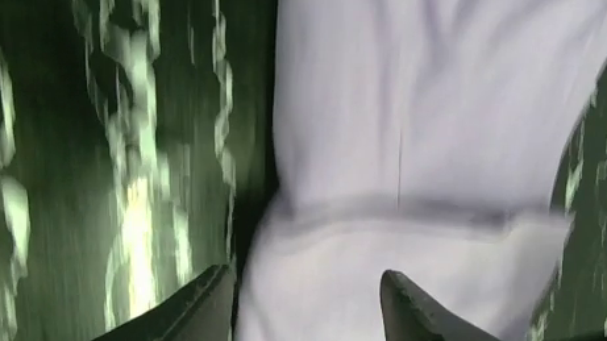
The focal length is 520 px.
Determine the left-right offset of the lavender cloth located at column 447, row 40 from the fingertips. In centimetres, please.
Right 7 centimetres

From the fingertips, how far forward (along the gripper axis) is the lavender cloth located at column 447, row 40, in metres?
0.17 metres

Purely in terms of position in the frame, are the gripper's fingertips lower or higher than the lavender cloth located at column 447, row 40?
Lower

